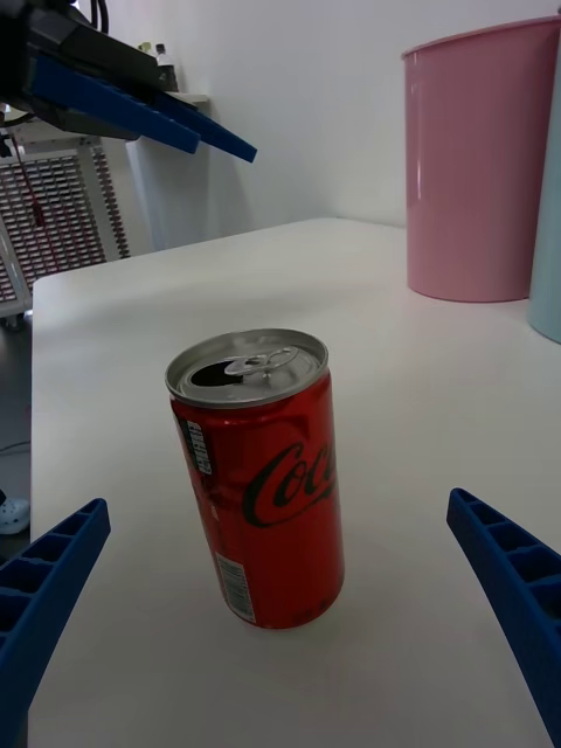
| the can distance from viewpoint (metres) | 0.134 |
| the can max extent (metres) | 0.110 |
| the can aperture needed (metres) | 0.047 |
